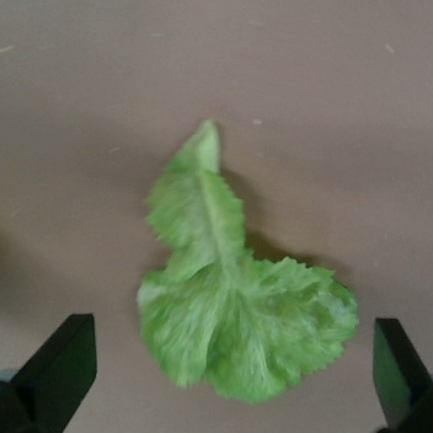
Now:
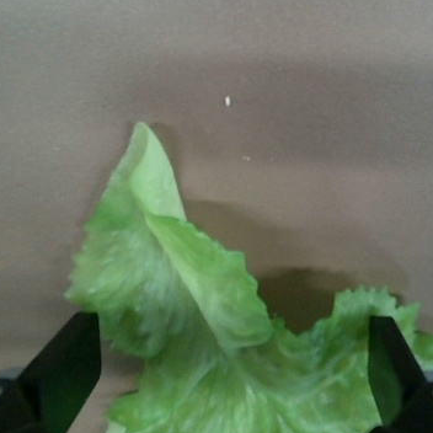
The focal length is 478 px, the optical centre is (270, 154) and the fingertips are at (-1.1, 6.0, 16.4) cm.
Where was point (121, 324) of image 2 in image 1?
[168, 225]
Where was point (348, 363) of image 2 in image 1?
[286, 283]
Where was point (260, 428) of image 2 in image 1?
[228, 306]
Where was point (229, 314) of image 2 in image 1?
[226, 233]
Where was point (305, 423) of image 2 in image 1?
[255, 310]
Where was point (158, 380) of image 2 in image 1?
[179, 262]
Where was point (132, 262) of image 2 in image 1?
[183, 192]
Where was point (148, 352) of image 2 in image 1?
[178, 244]
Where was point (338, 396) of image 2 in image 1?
[279, 303]
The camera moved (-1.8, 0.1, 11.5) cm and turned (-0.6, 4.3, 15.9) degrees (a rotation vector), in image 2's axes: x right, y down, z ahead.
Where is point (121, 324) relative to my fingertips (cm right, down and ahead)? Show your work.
Same point in image 1: (168, 225)
Lens distortion: small
Without the rotation = (168, 225) rotated by (0.6, -4.3, -15.9) degrees = (154, 252)
Disparity in y = 252 − 324 = -72 px
Pixels from centre = 252 − 154 = 98 px
Depth = (focal length × move down − pixels from centre × move ahead) ÷ disparity = (478 × 0.1 − 98 × 11.5) ÷ (-72) = (47.8 − 1127) ÷ (-72) = -1079.2 ÷ (-72) = 15.0 cm
Right of the camera = (x − centre x) × depth ÷ focal length = (121 − 270) × 15.0 ÷ 478 = -4.7 cm
Down from the camera = (y − centre y) × depth ÷ focal length = (324 − 154) × 15.0 ÷ 478 = 5.3 cm
From the fingertips = (right, down, depth) − fingertips = (-4.7, 5.3, 15.0) − (-1.1, 6.0, 16.4) = (-3.6, -0.7, -1.4) cm
Between the fingers? maybe
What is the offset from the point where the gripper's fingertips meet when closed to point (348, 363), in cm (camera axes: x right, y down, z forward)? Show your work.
Same point in image 1: (286, 283)
Lens distortion: small
Without the rotation = (286, 283) rotated by (0.6, -4.3, -15.9) degrees = (284, 273)
Disparity in y = 273 − 363 = -90 px
Pixels from centre = 273 − 154 = 119 px
Depth = (focal length × move down − pixels from centre × move ahead) ÷ disparity = (478 × 0.1 − 119 × 11.5) ÷ (-90) = (47.8 − 1368.5) ÷ (-90) = -1320.7 ÷ (-90) = 14.7 cm
Right of the camera = (x − centre x) × depth ÷ focal length = (348 − 270) × 14.7 ÷ 478 = 2.4 cm
Down from the camera = (y − centre y) × depth ÷ focal length = (363 − 154) × 14.7 ÷ 478 = 6.4 cm
From the fingertips = (right, down, depth) − fingertips = (2.4, 6.4, 14.7) − (-1.1, 6.0, 16.4) = (3.5, 0.4, -1.7) cm
Between the fingers? maybe
